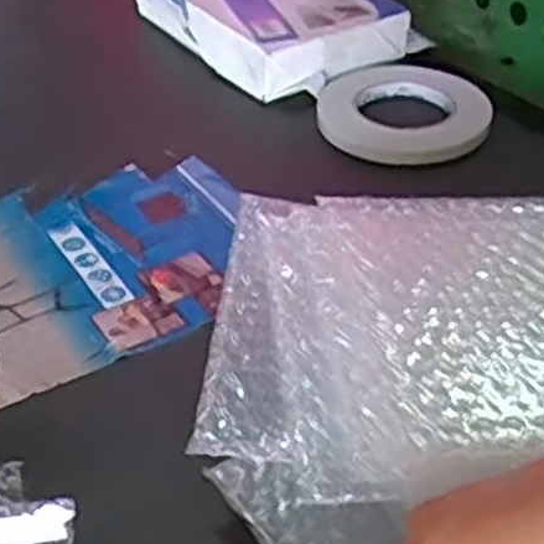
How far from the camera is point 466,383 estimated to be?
37.0cm

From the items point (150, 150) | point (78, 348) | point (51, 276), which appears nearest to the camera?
point (78, 348)

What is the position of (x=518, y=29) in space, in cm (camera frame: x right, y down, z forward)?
(24.3, -23.9, 90.0)

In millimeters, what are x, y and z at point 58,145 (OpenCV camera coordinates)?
(-164, -97, 717)

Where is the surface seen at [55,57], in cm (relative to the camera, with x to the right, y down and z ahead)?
(-18.8, -18.6, 81.1)

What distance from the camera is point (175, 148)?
70.2 cm

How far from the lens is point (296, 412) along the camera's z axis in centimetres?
38.5

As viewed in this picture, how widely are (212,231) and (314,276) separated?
0.557 ft

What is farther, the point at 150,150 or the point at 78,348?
the point at 150,150

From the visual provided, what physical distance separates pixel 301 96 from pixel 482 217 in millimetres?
295

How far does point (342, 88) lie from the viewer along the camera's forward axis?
0.74 meters

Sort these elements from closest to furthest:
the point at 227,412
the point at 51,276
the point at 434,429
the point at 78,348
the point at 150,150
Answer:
the point at 434,429 → the point at 227,412 → the point at 78,348 → the point at 51,276 → the point at 150,150

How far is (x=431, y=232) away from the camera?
467mm

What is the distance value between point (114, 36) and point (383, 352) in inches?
21.04

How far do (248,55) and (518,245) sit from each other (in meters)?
0.36

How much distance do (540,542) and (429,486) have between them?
0.323ft

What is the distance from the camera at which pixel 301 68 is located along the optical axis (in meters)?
0.74

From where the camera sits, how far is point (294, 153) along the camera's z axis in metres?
0.70

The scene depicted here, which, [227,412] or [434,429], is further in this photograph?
[227,412]

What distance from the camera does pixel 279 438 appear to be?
0.38 metres

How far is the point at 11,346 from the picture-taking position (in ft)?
1.69

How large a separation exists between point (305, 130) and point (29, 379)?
0.32 m
